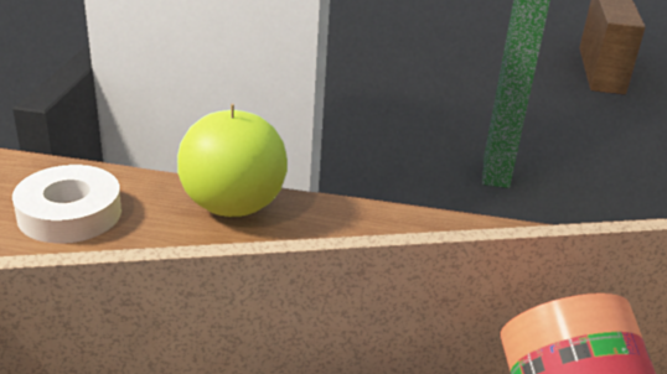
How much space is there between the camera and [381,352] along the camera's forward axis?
14.53 inches

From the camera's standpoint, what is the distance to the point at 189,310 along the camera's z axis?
335 millimetres

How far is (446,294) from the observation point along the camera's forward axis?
35.7cm

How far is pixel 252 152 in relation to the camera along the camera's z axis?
52.1 centimetres

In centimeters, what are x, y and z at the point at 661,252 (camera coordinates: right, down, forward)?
(15.1, 3.0, 36.7)

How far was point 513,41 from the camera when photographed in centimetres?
212.6

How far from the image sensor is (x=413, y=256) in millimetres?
342

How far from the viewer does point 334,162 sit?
2.42 m

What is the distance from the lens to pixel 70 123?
159.2 cm

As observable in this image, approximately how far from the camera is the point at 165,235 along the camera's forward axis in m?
0.54
